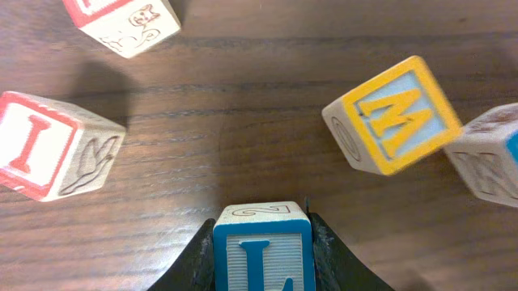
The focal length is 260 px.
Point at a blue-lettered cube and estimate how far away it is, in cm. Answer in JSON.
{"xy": [482, 152], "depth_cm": 9.3}
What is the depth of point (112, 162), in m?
0.117
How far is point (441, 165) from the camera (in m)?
0.114
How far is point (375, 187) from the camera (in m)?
0.114
